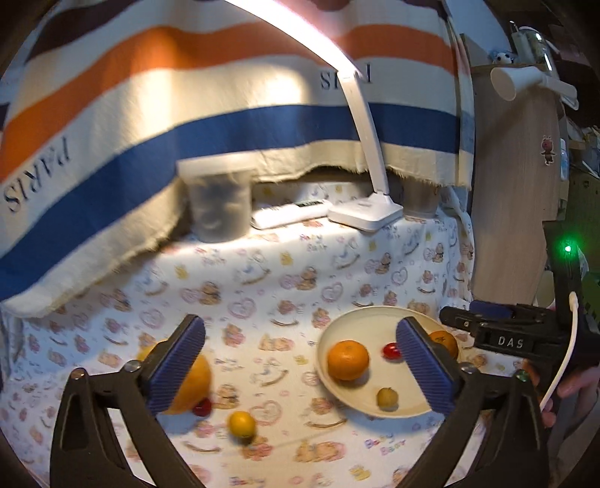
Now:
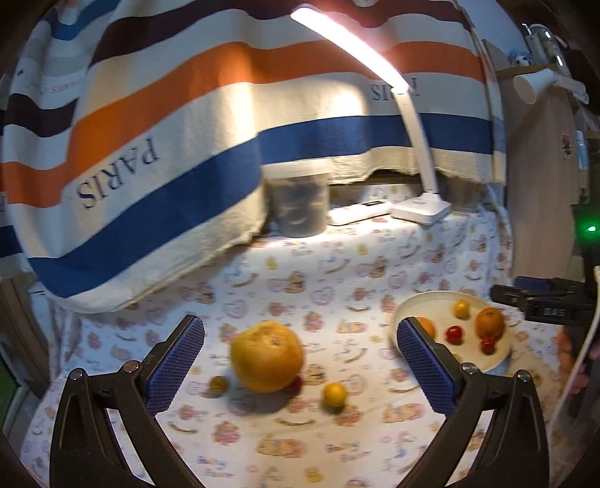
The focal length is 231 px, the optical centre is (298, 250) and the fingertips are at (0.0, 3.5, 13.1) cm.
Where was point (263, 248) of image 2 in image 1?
[173, 255]
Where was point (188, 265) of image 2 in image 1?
[94, 273]
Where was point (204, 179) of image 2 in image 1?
[107, 180]
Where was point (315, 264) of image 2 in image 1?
[230, 274]
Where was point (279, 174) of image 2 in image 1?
[194, 171]
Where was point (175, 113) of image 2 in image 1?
[87, 109]
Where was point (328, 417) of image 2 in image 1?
[235, 446]
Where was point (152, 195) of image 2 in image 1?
[65, 198]
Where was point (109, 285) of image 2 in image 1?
[34, 290]
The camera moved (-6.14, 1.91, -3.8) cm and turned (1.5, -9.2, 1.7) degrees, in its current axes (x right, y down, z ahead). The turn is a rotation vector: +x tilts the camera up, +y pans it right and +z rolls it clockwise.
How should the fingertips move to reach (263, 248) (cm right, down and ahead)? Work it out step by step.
Match in image 1: (173, 255)
Lens distortion: too large to triangulate
Depth ~ 30.4 cm
Right of the camera = (x - centre x) * depth / focal length = (263 - 298) * 30.4 / 231 = -4.6 cm
Down from the camera = (y - centre y) * depth / focal length = (248 - 250) * 30.4 / 231 = -0.3 cm
Offset = (right, down, depth) - fingertips = (-4.6, -0.3, 30.4) - (0.0, 3.5, 13.1) = (-4.6, -3.8, 17.3) cm
Is that point where the fingertips would close? no
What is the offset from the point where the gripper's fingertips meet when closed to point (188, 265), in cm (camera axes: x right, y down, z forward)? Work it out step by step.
Match in image 1: (94, 273)
Lens distortion: too large to triangulate
Depth ~ 25.1 cm
Right of the camera ~ -13.0 cm
Down from the camera ~ 1.7 cm
Offset = (right, down, depth) - fingertips = (-13.0, 1.7, 25.1) - (0.0, 3.5, 13.1) = (-13.0, -1.8, 12.0) cm
Is that point where the fingertips would close? no
